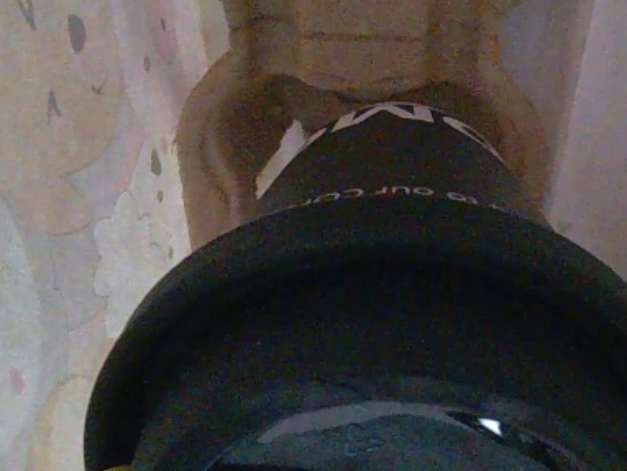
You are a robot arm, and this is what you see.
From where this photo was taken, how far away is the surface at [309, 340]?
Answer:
6.8 centimeters
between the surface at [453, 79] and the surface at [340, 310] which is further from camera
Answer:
the surface at [453, 79]
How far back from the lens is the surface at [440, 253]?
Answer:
7.3 centimeters
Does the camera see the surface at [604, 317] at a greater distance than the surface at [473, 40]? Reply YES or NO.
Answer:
NO
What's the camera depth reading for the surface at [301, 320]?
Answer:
7.1 centimeters
